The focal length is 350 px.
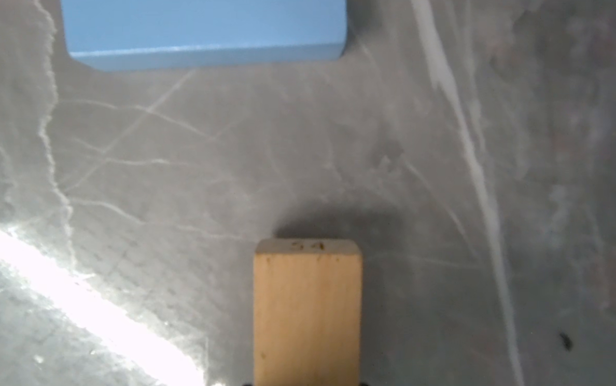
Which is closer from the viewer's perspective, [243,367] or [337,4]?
[337,4]

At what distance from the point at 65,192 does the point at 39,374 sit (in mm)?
50

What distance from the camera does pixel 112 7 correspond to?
0.072 metres

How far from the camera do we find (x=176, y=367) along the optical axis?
0.316 feet

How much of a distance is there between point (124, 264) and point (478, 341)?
0.104m

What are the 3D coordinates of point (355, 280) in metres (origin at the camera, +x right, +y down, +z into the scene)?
(0.010, 0.018, 0.076)

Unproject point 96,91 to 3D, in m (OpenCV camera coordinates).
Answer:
(-0.055, -0.025, 0.088)

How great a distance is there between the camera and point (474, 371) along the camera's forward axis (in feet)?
0.346

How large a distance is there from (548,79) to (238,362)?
0.112 meters

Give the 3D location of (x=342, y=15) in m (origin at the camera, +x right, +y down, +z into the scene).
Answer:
(0.007, -0.035, 0.077)

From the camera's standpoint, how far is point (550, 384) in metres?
0.108

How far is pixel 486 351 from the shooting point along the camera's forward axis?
10.5 centimetres

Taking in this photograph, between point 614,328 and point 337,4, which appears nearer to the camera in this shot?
point 337,4

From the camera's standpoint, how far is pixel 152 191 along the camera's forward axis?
0.300ft

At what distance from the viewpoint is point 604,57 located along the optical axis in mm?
101

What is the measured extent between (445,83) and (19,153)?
0.114m

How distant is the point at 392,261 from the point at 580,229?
54mm

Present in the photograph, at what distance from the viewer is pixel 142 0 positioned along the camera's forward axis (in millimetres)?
73

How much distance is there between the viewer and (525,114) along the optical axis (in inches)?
3.94

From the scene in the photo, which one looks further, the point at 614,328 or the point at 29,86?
the point at 614,328

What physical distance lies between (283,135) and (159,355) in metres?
0.068
